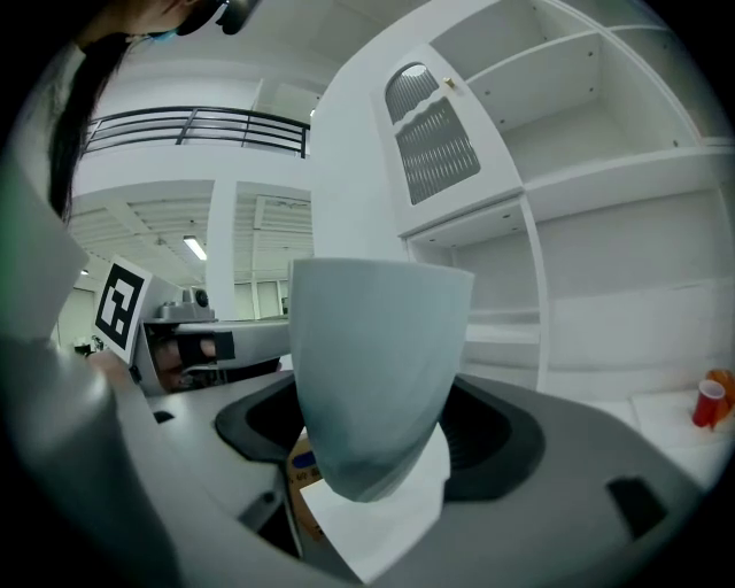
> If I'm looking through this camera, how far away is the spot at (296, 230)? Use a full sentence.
From the look of it, the spot at (296, 230) is 287.3cm from the camera.
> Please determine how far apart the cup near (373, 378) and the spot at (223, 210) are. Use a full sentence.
The distance separating the cup near (373, 378) and the spot at (223, 210) is roughly 184.9cm.
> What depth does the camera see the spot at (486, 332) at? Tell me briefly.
The camera is separated from the spot at (486, 332) by 31.4cm.
